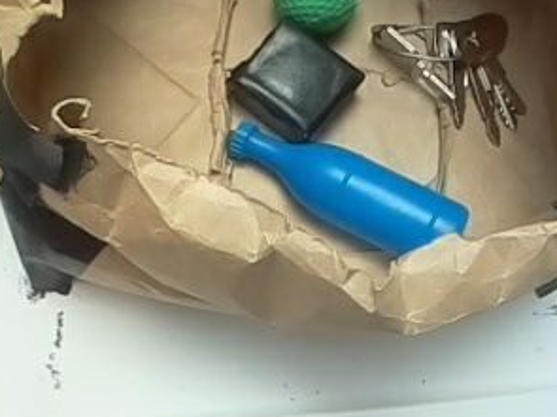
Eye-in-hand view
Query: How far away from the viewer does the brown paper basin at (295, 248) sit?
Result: The estimated depth of the brown paper basin at (295, 248) from the camera is 17.8 cm.
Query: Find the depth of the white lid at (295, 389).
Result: By my estimate, the white lid at (295, 389) is 28.0 cm from the camera.
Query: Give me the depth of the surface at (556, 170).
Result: From where the picture was taken, the surface at (556, 170) is about 30.5 cm away.
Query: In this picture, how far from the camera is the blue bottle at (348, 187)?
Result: The camera is separated from the blue bottle at (348, 187) by 27.8 cm.
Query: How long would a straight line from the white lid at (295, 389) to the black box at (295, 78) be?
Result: Going straight from the white lid at (295, 389) to the black box at (295, 78) covers 14.1 cm.
